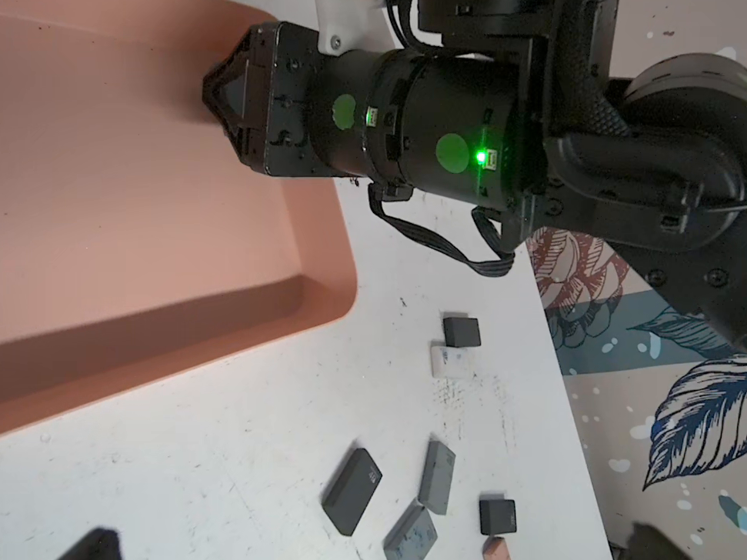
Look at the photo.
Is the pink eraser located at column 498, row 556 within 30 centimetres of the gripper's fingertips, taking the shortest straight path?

no

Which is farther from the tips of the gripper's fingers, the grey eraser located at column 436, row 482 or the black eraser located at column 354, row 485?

the grey eraser

